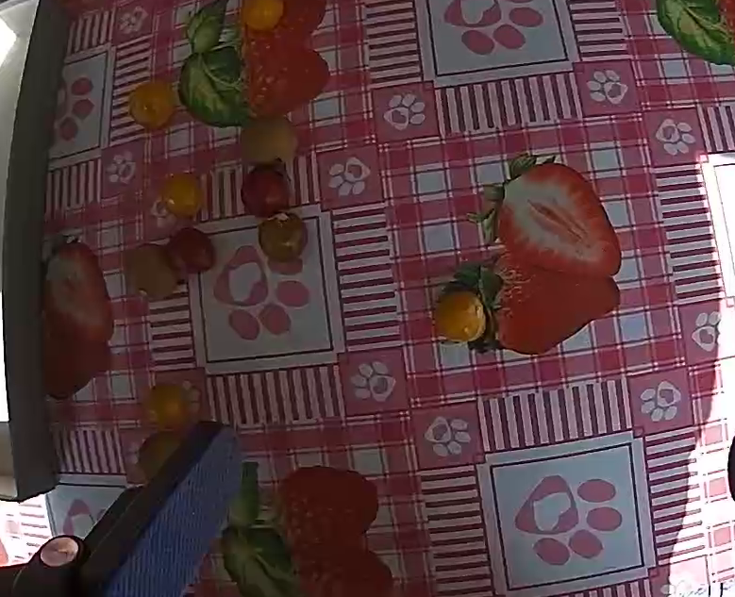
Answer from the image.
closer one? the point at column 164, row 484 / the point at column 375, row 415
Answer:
It's the point at column 164, row 484.
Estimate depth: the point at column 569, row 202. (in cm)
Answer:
24.6cm, roughly.
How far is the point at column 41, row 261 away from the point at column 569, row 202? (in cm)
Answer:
Estimated: 28.7cm.
